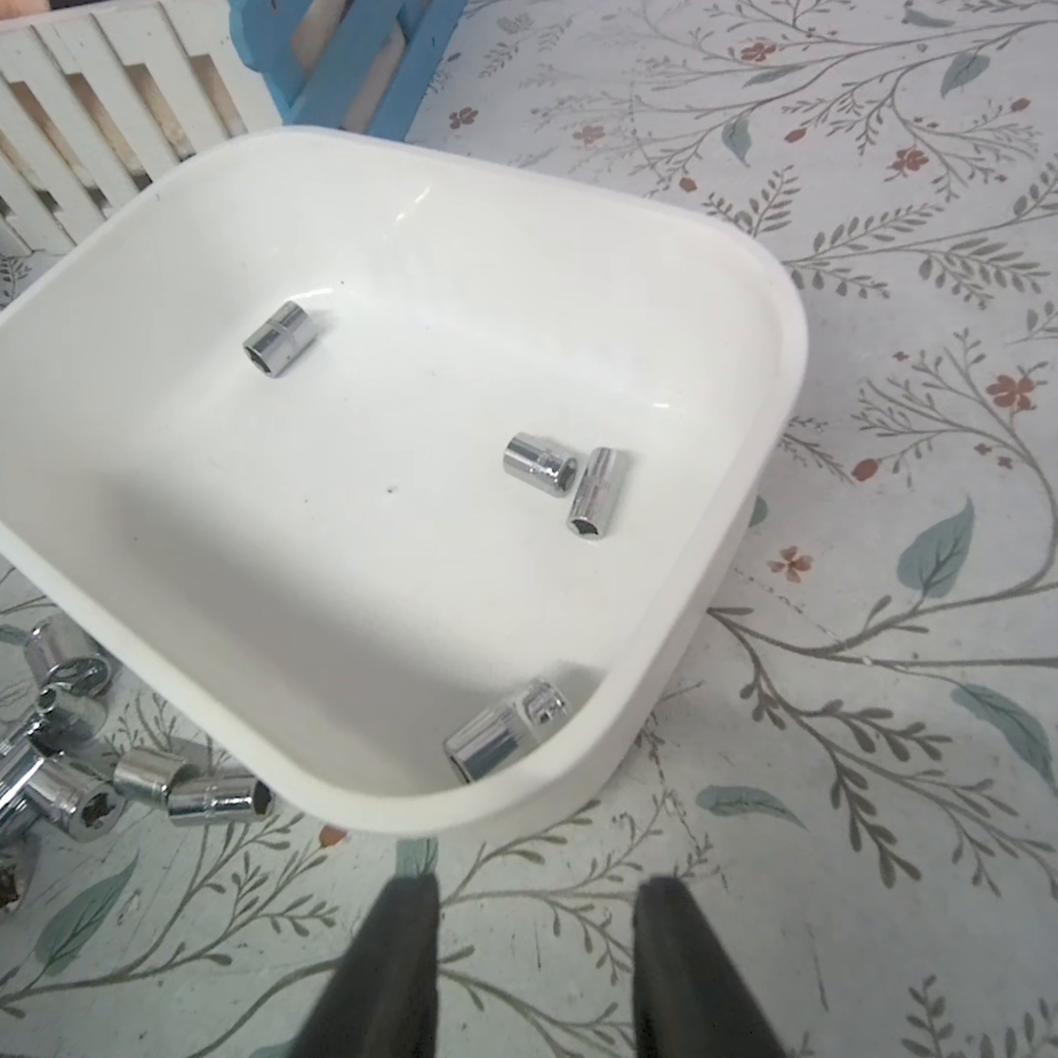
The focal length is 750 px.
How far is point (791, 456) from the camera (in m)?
0.232
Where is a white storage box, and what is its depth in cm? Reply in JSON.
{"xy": [787, 331], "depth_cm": 17.0}
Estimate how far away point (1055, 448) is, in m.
0.215
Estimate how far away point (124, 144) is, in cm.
33.9
